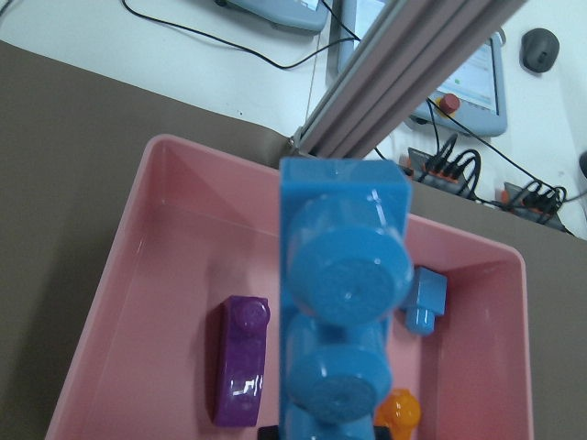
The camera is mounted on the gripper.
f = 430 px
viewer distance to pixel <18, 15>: 51.1 cm.
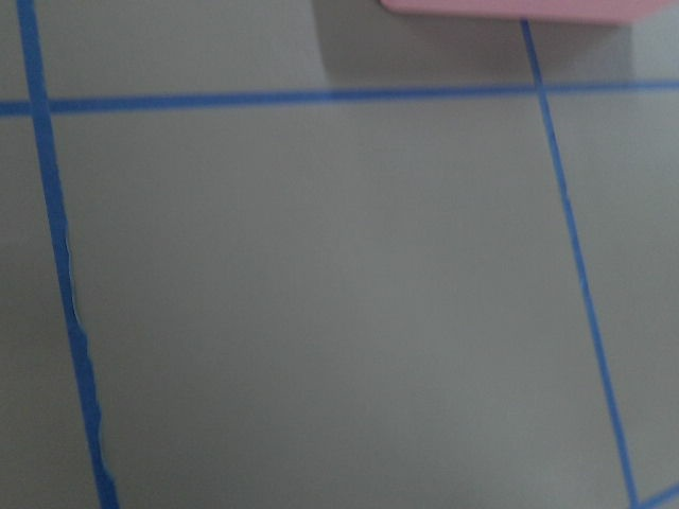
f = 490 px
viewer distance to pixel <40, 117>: 29.7 cm.
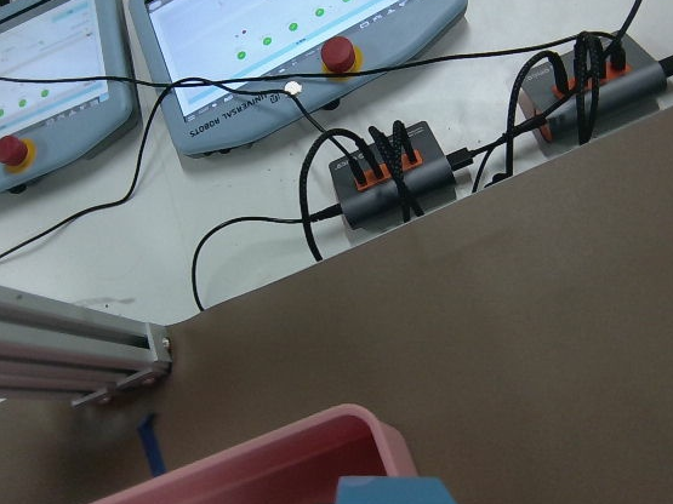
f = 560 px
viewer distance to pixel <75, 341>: 29.3 cm.
